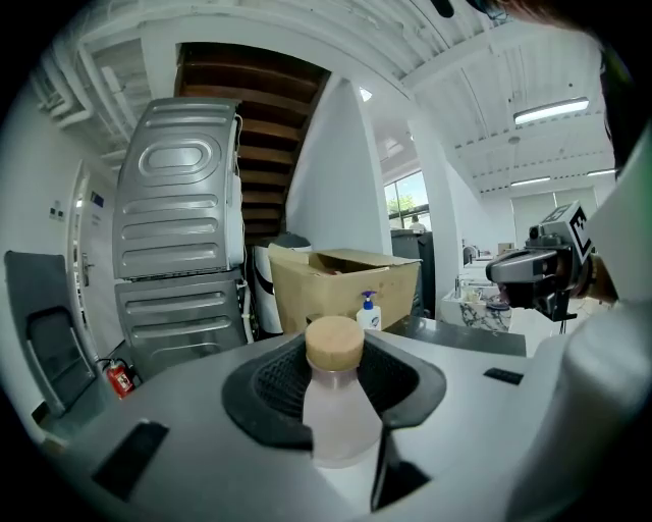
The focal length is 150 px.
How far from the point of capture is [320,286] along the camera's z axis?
42.6 cm

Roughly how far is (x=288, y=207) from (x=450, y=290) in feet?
7.107

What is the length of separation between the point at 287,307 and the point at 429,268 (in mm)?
1511

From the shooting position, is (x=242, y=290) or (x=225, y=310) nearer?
(x=225, y=310)

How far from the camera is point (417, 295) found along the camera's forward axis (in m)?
1.284

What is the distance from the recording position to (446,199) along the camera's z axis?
1.187 meters

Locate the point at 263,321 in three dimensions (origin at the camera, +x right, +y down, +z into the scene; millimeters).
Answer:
(-527, 512, 1160)

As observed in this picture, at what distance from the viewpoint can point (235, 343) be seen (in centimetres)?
50.2

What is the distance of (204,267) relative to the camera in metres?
0.462

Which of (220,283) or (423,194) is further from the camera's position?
(423,194)

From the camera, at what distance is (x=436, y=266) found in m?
1.342

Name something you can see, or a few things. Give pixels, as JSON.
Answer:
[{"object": "small frosted bottle", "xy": [336, 413]}]

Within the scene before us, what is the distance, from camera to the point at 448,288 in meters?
1.258

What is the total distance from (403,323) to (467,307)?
56.2cm

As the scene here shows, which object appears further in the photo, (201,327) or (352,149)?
(352,149)

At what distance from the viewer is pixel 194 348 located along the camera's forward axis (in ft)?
1.358

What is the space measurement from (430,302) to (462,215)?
4.215m

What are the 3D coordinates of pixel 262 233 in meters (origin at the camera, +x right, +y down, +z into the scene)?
(-0.934, -0.365, 2.090)
